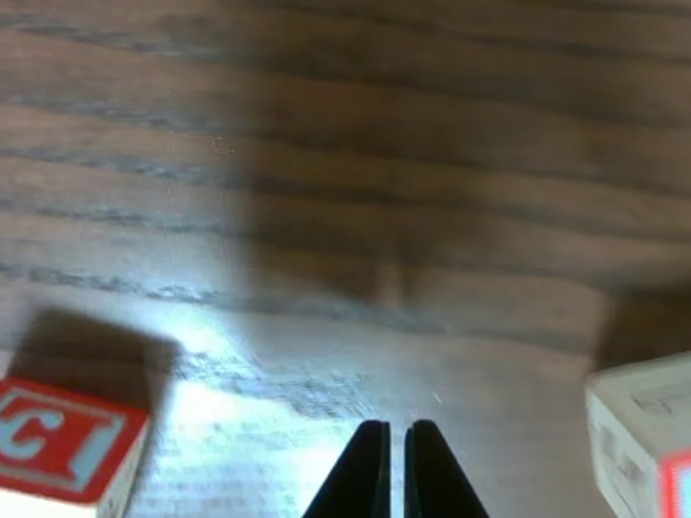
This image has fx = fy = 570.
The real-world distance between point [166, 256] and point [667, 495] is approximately 10 cm.
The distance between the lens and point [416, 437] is 8 cm.
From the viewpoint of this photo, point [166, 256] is 11 cm away.
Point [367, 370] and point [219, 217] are 4 cm apart.
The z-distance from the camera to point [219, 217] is 11 cm.
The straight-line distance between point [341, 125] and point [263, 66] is 2 cm.
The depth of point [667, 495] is 10 cm.
